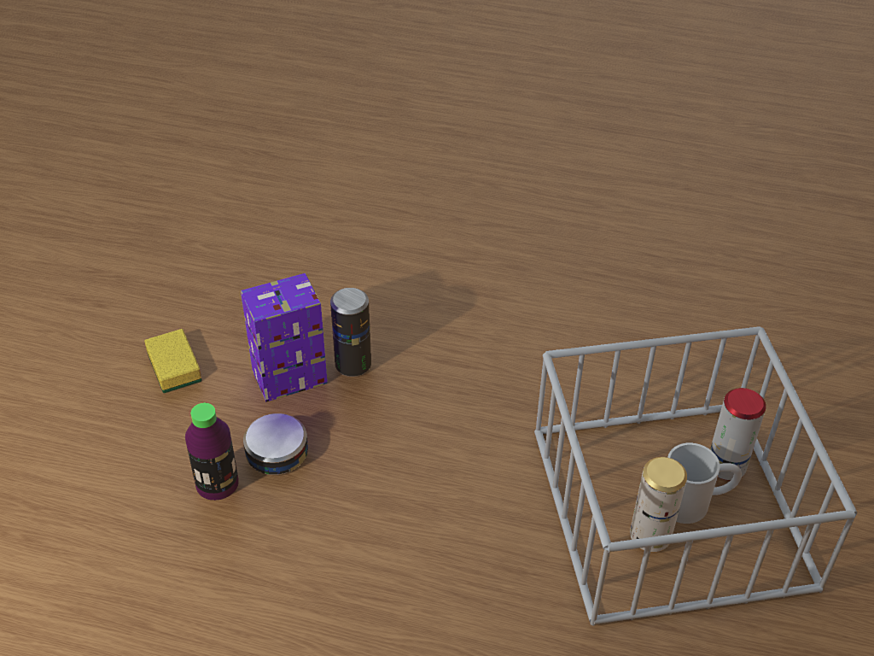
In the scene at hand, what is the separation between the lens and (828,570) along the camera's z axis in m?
1.422

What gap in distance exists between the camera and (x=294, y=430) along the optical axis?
1585 millimetres

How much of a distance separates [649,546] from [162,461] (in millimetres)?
671

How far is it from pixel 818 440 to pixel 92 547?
91.0 centimetres

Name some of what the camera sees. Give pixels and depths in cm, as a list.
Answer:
- bottle (211,453): 147.9 cm

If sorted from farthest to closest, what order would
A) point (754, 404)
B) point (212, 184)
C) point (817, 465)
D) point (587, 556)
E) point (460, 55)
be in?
point (460, 55) → point (212, 184) → point (817, 465) → point (754, 404) → point (587, 556)

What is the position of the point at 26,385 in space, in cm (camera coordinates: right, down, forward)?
(-58.7, 8.2, 168.5)

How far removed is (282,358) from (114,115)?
780mm

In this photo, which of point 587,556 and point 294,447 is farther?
point 294,447

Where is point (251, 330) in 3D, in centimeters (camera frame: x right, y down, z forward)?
(-25.3, 0.4, 160.4)

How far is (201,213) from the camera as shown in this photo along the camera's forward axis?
195.9 centimetres

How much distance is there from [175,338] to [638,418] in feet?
2.215

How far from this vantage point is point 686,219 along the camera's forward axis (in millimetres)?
1959

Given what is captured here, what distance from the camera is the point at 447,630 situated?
1414 millimetres

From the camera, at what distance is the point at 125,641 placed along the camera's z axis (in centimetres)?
140.0

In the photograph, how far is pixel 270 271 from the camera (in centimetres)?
186.0

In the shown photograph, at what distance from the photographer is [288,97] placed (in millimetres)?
2198

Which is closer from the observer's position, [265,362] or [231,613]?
[231,613]
